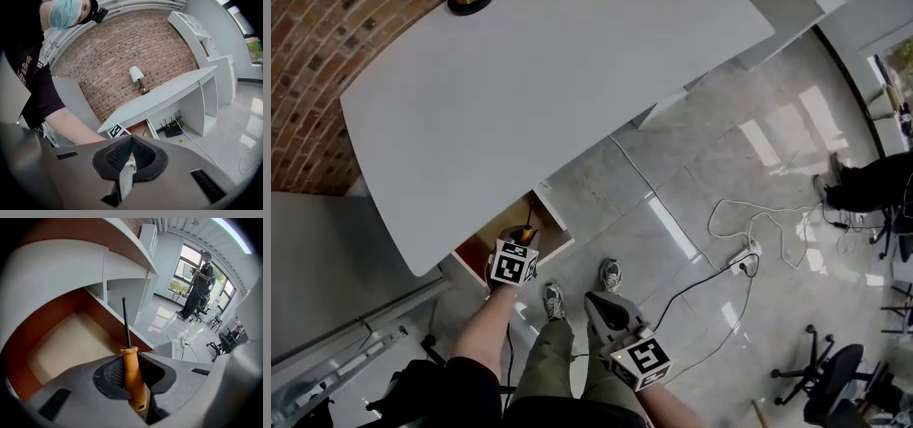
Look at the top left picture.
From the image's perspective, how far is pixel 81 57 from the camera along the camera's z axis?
0.808 meters

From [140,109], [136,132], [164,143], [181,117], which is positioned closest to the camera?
[164,143]

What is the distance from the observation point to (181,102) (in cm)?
74.8

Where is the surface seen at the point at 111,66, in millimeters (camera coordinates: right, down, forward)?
(-309, -577, 854)

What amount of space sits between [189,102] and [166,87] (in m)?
0.387

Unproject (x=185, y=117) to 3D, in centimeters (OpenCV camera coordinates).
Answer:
(84.5, 22.9, 77.6)

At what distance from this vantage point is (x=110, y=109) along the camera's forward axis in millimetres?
991

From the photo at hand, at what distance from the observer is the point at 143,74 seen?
878 millimetres

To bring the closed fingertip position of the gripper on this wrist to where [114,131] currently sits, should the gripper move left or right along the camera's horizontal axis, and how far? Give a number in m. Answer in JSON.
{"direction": "left", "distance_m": 0.063}

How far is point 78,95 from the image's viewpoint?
2.465 ft

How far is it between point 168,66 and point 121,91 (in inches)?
34.56

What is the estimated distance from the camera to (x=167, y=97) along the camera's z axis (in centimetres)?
33.0

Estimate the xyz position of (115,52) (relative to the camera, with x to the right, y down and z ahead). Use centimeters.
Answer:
(-25.9, -81.7, 80.8)

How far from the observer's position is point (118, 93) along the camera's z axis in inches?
36.91

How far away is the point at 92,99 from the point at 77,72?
2.012 feet

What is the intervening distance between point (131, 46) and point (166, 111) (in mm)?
1171

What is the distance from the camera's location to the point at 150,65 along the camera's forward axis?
84.8 cm

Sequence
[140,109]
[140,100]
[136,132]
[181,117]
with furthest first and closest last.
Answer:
[181,117] > [140,100] > [136,132] > [140,109]

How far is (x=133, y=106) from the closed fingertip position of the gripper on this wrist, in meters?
0.434

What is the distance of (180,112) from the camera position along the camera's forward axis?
872mm

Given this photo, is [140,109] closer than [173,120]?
Yes

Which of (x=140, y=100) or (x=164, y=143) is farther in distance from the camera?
(x=140, y=100)

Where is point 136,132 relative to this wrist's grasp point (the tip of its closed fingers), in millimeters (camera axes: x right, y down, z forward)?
(53, 210, 423)

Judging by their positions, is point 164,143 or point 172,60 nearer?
point 164,143

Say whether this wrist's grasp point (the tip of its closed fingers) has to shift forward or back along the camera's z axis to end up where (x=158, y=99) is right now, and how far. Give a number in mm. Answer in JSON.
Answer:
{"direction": "forward", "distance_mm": 270}

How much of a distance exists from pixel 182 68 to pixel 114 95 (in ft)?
4.239

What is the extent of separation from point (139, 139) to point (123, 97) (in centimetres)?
88.8
